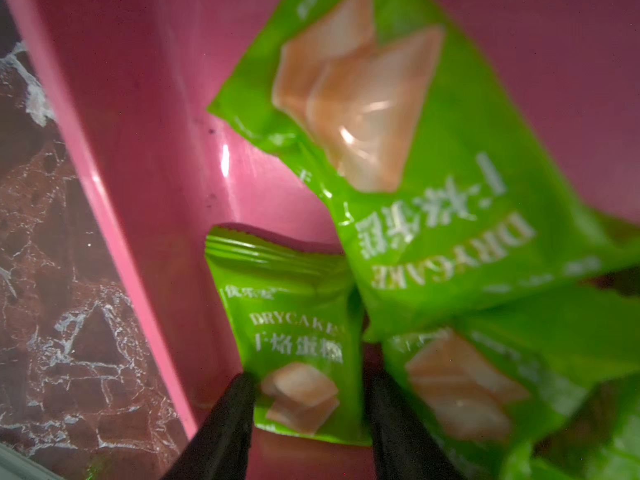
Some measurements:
Question: Is it an upward or downward move in the gripper's image to point at the green packet at (288, 292)?
A) up
B) down
Answer: A

Question: Could you estimate how far the green packet at (288, 292) is from the camera?
A) 0.044 m
B) 0.077 m
Answer: B

